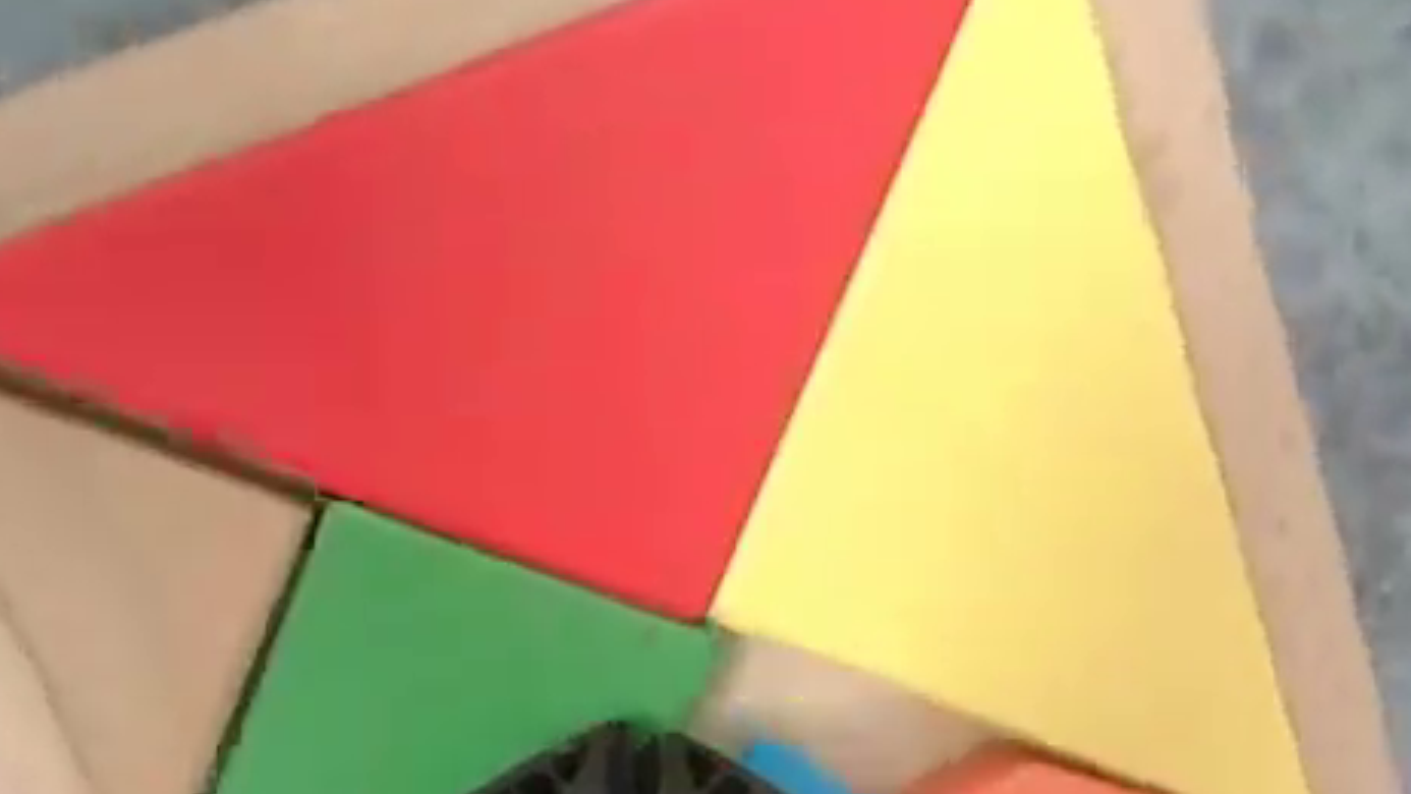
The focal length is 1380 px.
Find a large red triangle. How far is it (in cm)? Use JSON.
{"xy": [511, 303], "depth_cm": 11.5}
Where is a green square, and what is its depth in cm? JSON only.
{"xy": [432, 664], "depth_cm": 12.0}
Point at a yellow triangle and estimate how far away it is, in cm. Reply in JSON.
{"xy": [994, 526], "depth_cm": 12.8}
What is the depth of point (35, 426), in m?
0.110
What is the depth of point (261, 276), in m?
0.111
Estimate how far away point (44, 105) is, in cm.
10.6
